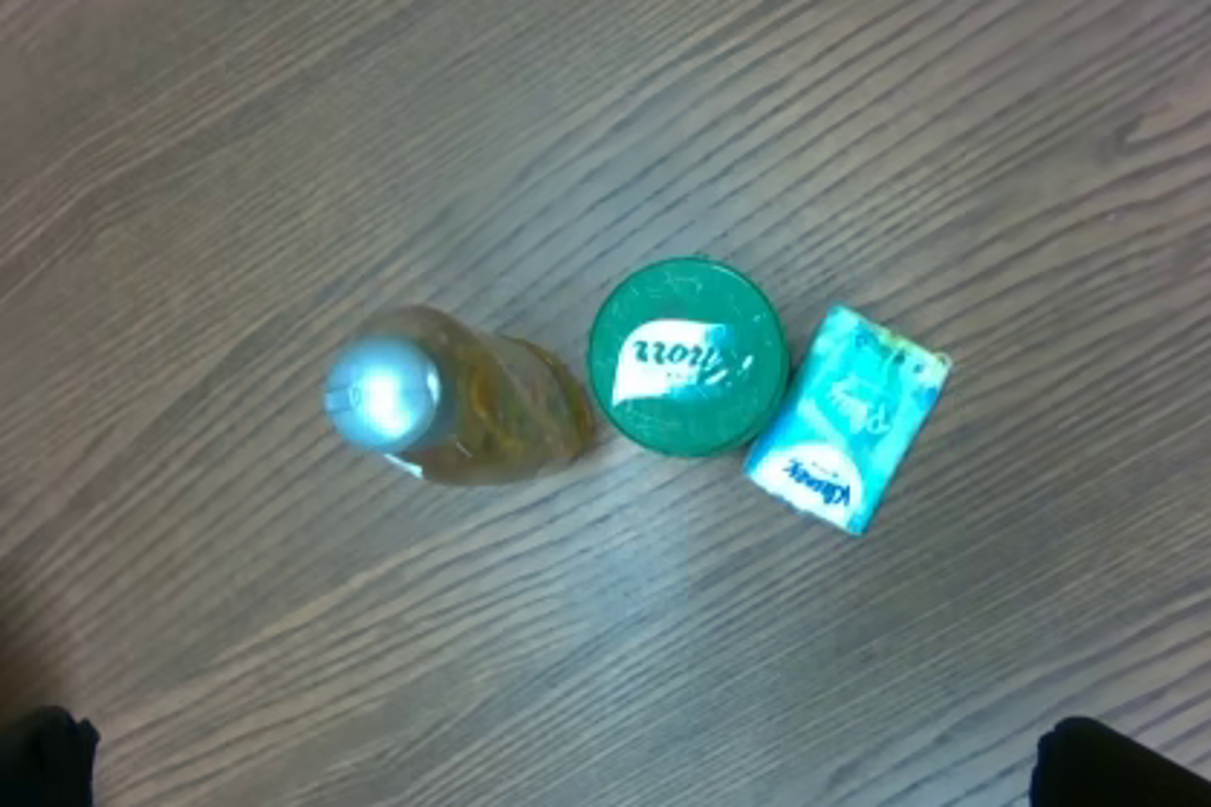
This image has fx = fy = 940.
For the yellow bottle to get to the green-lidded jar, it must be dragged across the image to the right.
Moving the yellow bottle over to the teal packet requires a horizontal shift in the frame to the right.
